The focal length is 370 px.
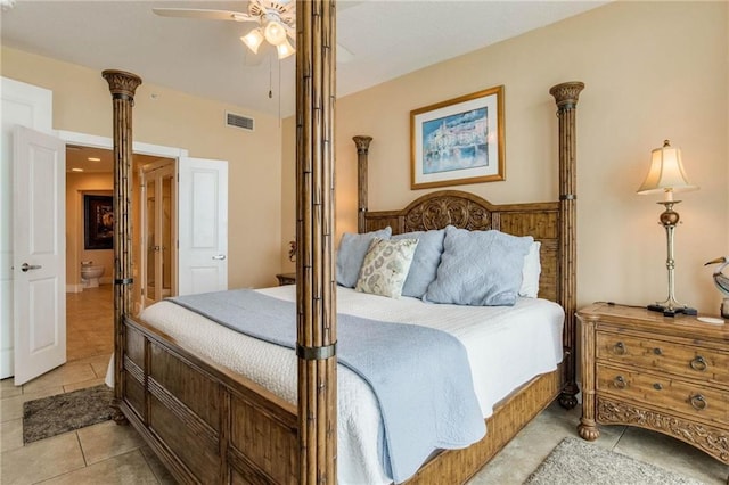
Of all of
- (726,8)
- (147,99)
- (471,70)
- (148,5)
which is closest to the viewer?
(726,8)

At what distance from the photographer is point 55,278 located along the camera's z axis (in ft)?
11.1

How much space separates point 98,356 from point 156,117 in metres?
2.59

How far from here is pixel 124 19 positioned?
2.79m

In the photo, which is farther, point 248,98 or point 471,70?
point 248,98

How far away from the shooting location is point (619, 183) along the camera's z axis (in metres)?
2.47

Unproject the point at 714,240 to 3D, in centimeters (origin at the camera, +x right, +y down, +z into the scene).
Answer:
(203, -1, 214)

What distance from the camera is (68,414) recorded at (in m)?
2.43

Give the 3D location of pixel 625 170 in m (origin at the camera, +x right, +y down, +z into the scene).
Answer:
(1.74, -0.48, 2.45)

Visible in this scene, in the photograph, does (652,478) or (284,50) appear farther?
(284,50)

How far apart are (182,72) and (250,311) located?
2.96 metres

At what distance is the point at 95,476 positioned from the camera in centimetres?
182

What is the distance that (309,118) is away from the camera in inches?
35.4

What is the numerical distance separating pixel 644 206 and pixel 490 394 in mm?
1724

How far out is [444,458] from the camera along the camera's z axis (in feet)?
4.59

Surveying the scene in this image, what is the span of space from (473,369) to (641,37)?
2.45 meters

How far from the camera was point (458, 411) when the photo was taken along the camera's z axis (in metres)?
1.37

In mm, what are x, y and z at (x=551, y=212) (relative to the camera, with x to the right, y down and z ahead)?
(1345, -217, 2641)

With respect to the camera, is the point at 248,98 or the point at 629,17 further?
the point at 248,98

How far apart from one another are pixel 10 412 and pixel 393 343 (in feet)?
9.25

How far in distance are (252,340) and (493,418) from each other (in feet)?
3.77

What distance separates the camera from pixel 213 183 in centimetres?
436

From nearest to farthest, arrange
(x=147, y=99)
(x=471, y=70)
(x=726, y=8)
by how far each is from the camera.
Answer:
1. (x=726, y=8)
2. (x=471, y=70)
3. (x=147, y=99)
